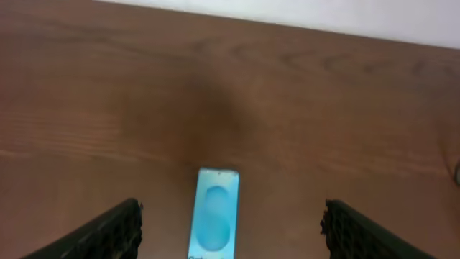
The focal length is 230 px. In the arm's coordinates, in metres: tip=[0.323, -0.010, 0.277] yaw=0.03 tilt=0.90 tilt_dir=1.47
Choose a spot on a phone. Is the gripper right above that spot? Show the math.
Phone: pixel (213, 234)
Where the gripper would land: (200, 229)
Gap right in the image ≈ 0.019 m
Gap up in the image ≈ -0.007 m
Image right, in the arm's axes = (cos(yaw), sin(yaw)) = (cos(0.03), sin(0.03)) = (1.000, 0.030)
Image up, in the arm's axes = (-sin(yaw), cos(yaw)) = (-0.030, 1.000)
Move = gap right * image right + gap up * image up = 0.019 * (1.000, 0.030) + (-0.007) * (-0.030, 1.000) = (0.019, -0.006) m
Goal = tip + move = (0.323, -0.010) + (0.019, -0.006) = (0.342, -0.016) m
Distance to move = sqrt(0.019^2 + (-0.006)^2) = 0.01992 m
Lined up (within 0.02 m)? 0.01992 < 0.02, so yes
